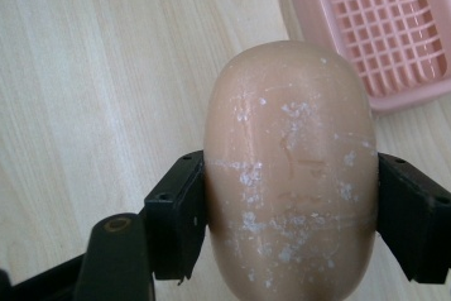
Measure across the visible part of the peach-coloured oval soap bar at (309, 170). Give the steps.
Real size ≈ 4.8 cm
Opposite edges: (206, 170), (377, 170)
Size in pixels = 377 - 206 = 171 px
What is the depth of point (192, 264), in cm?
7.4
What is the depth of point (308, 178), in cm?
6.9
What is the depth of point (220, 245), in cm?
7.7
